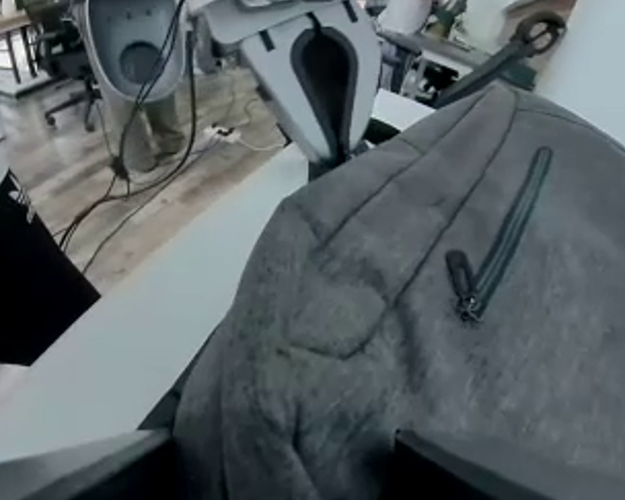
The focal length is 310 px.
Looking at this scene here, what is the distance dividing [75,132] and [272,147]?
1341 millimetres

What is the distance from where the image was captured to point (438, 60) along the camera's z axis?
1428 mm

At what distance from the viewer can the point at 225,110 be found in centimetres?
203.9

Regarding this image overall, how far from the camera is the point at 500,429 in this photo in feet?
0.340

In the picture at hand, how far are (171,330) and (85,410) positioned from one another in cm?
5.6

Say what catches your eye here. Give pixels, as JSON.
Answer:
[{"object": "grey bag", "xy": [297, 445]}]

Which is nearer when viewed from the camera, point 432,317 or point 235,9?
point 432,317

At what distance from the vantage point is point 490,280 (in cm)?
14.8

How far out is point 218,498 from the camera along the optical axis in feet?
0.226

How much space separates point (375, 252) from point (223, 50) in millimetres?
152

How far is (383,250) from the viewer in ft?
0.478

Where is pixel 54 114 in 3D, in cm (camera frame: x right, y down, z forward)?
(-193.3, -109.4, 183.2)

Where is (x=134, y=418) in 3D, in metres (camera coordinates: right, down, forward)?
(-0.075, 0.071, 0.108)

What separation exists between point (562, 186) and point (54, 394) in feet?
1.037

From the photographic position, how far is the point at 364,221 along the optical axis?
0.501 ft

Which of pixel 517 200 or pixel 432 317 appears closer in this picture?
pixel 432 317

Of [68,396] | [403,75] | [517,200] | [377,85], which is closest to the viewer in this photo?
[68,396]

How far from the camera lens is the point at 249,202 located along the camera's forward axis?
0.732ft
